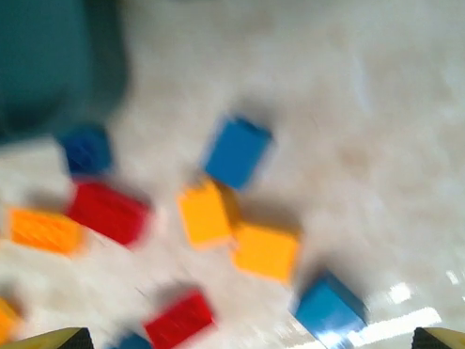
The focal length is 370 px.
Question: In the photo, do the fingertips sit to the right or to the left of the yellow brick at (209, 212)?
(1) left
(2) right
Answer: (2) right

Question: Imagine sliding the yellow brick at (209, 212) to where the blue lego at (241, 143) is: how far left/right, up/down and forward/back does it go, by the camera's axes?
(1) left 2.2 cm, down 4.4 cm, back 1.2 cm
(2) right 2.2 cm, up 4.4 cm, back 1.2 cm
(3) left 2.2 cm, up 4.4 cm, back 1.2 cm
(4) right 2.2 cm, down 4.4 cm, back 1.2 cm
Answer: (2) right 2.2 cm, up 4.4 cm, back 1.2 cm

